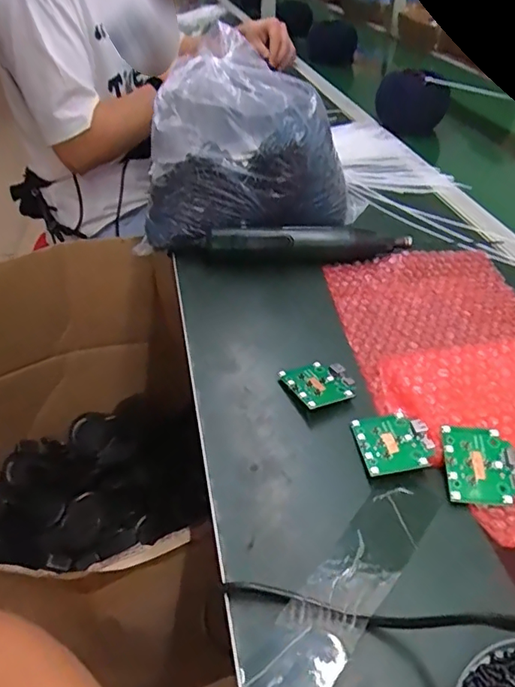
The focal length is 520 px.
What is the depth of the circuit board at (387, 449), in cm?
40.6
